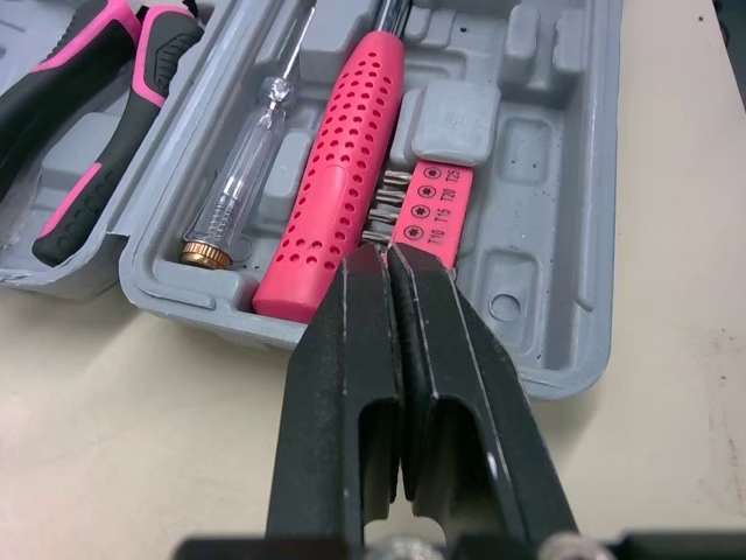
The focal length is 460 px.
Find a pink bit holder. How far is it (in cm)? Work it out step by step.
Position in the image: (436, 204)
Edges: (403, 206), (464, 220)
Size in pixels = √((464 − 403)² + (220 − 206)²) = 63 px
Real size ≈ 1.7 cm
Depth = focal length × real size / size in pixels = 460 × 1.7 / 63 = 12.4 cm
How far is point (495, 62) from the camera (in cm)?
15.8
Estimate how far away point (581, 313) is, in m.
0.102
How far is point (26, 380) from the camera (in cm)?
13.3
